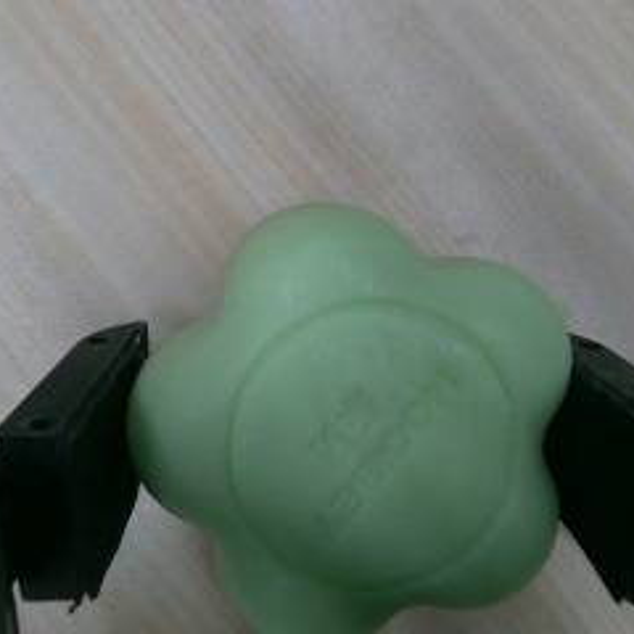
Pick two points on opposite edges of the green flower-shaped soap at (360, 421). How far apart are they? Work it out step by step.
Actual size ≈ 5.3 cm
Edges: (133, 403), (541, 437)
Apparent size = √((541 - 133)² + (437 - 403)²) = 409 px
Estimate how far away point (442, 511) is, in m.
0.07
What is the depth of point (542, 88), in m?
0.11
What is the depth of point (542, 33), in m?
0.11
